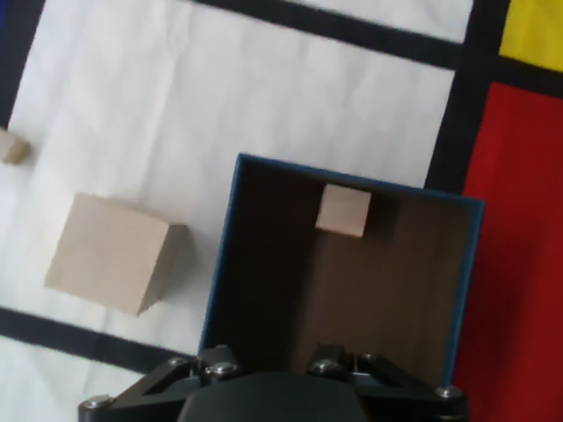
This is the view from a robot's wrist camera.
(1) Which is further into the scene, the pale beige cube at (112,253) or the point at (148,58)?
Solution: The point at (148,58).
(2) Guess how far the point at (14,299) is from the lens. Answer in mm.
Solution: 371 millimetres.
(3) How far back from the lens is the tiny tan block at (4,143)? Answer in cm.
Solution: 35.7 centimetres.
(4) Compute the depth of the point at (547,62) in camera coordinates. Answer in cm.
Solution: 38.1 centimetres.
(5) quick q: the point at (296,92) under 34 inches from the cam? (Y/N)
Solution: Y.
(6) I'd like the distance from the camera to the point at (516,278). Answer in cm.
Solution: 37.9 centimetres.
